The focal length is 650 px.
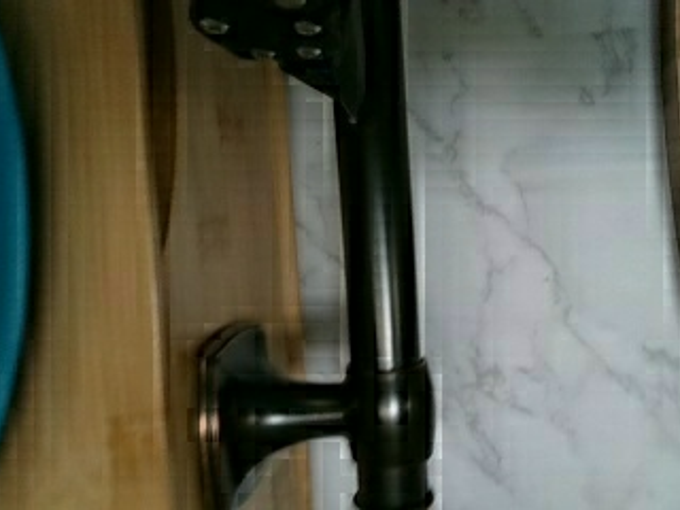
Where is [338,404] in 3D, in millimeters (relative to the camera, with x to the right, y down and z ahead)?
(0, 44, 195)

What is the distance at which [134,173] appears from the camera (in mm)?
158

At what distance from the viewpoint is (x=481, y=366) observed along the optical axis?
274mm

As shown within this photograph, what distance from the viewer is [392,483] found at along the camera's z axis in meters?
0.189

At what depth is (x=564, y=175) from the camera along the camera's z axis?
0.854 feet

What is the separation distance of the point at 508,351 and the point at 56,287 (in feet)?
0.585

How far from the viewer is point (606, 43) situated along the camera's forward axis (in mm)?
253

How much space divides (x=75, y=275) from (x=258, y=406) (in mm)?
62

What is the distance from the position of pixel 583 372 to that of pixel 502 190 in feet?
0.271

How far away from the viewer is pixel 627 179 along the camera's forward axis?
0.836ft

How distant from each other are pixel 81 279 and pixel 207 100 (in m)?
0.066

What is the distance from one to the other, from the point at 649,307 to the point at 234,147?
0.173m

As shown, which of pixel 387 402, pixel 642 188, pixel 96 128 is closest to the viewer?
pixel 96 128

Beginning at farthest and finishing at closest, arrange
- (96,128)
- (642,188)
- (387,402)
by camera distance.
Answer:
1. (642,188)
2. (387,402)
3. (96,128)

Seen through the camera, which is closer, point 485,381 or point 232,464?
point 232,464

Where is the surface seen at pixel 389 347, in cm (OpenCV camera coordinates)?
(1.4, 2.7, 18.9)

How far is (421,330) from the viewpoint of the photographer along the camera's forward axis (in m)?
0.278

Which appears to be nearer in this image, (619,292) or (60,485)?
(60,485)

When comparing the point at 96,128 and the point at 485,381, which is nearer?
the point at 96,128

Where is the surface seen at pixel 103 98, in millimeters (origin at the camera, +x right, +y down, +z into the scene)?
(-55, -36, 158)

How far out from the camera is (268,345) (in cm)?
23.7

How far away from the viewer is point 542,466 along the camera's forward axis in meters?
0.271

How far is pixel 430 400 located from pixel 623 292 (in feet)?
0.373
